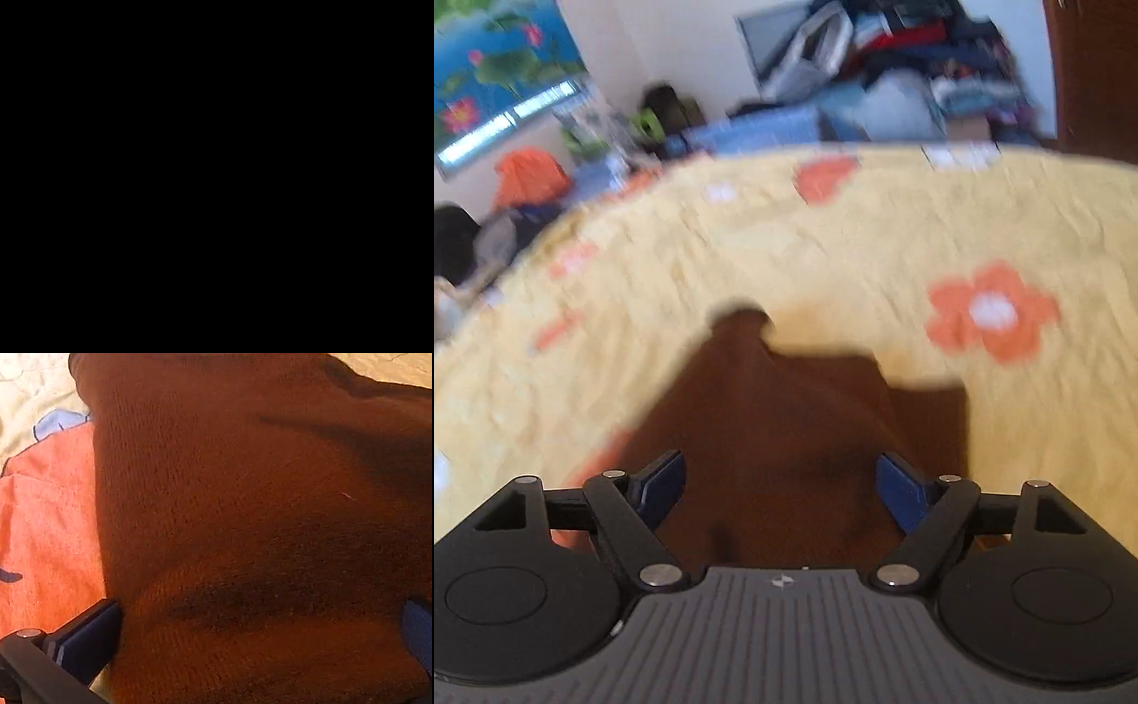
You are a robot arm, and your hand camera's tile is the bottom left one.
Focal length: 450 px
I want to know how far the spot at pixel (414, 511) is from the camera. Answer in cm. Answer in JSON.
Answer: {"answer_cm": 14.9}
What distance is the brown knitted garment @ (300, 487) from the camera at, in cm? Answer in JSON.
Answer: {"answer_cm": 15.8}
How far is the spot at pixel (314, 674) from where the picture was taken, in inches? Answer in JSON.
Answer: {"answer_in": 4.4}
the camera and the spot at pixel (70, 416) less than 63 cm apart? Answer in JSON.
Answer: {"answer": true}
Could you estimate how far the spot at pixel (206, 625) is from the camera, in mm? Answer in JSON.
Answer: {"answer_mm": 122}
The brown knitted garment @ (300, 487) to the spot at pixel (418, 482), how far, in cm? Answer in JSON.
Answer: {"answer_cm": 4.7}
